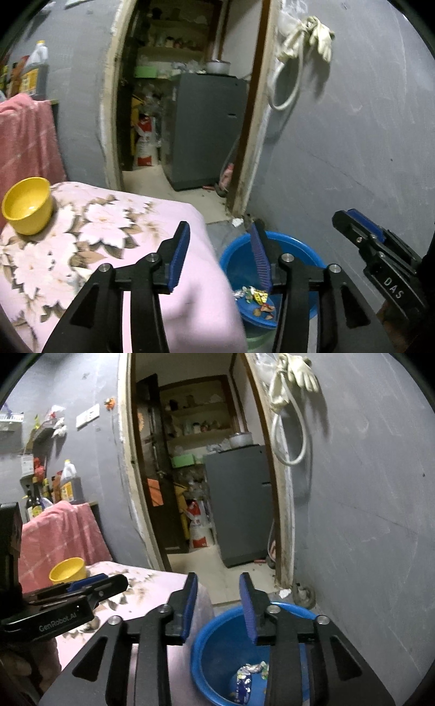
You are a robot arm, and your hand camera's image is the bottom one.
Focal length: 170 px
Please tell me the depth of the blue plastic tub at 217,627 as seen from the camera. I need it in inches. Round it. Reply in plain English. The blue plastic tub at 217,627 appears at a camera distance of 13 in.
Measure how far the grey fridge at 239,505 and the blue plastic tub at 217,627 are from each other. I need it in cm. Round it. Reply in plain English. The direct distance between the grey fridge at 239,505 and the blue plastic tub at 217,627 works out to 89 cm.
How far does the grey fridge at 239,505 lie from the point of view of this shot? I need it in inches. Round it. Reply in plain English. The grey fridge at 239,505 is at a depth of 43 in.
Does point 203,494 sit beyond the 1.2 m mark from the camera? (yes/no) Yes
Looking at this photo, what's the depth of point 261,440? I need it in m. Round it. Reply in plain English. The z-distance from the camera to point 261,440 is 1.22 m.
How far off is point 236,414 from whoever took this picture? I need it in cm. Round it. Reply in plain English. The estimated depth of point 236,414 from the camera is 154 cm.
